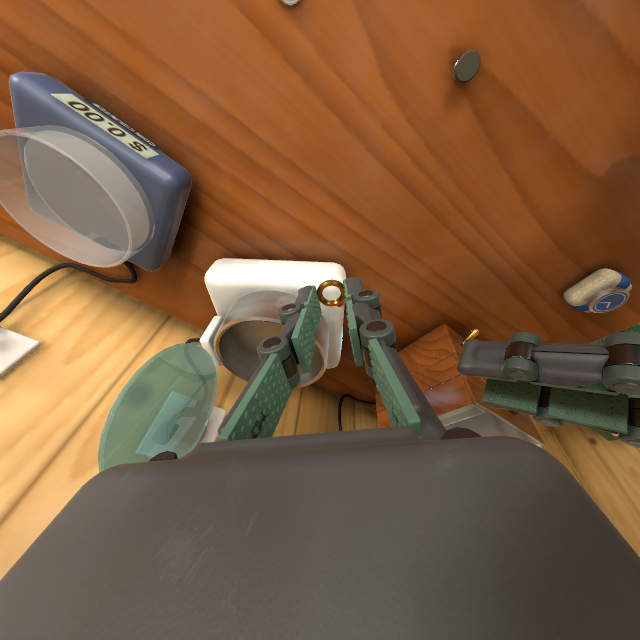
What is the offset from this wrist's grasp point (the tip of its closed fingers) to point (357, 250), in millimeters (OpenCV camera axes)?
(38, -76, 122)

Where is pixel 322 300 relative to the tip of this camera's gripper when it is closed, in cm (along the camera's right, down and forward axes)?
(-0.6, -0.7, 1.8)

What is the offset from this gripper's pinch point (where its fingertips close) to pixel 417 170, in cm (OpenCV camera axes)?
(8.6, -13.5, 6.1)

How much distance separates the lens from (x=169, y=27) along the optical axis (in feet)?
0.60

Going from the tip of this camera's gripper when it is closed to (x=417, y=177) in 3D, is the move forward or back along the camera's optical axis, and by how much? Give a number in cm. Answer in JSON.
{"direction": "forward", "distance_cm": 6.5}

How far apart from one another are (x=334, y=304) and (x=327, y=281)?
2.0 cm

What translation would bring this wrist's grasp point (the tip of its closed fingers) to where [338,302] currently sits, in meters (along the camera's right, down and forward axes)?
(0.007, -0.005, 0.019)

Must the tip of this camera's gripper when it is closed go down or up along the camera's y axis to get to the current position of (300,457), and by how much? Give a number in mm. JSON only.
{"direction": "down", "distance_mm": 34}

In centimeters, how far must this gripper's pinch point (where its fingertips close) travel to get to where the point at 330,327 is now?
13.9

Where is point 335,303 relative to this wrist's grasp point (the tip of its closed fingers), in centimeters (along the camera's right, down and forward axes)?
(0.4, -0.5, 2.0)

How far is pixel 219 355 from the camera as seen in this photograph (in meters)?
0.29

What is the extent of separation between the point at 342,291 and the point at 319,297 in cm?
1.8

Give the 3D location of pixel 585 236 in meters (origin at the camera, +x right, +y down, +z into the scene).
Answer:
(0.284, -0.089, 0.258)

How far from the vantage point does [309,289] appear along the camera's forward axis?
0.18 m

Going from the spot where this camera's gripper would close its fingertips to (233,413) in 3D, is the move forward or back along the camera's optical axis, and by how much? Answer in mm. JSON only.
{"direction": "back", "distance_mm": 87}

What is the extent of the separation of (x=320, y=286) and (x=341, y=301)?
0.068 feet

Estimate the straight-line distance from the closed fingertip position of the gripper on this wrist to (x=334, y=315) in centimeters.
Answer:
12.5

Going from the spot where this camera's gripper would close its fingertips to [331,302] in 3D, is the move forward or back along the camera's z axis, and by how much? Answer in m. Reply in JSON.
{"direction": "forward", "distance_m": 0.021}

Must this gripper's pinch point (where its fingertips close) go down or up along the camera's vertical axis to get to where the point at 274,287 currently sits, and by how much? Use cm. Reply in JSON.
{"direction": "up", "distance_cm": 2.8}

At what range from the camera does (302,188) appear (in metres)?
0.25
